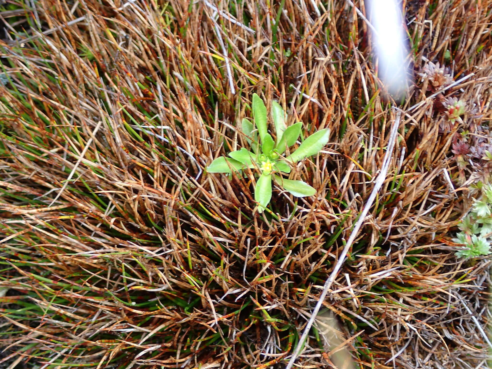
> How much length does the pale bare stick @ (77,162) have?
4 centimetres
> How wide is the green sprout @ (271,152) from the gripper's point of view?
5 centimetres
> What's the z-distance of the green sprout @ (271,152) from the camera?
19 centimetres
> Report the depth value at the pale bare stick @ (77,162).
20 centimetres
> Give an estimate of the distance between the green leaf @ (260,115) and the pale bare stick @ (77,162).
8 centimetres
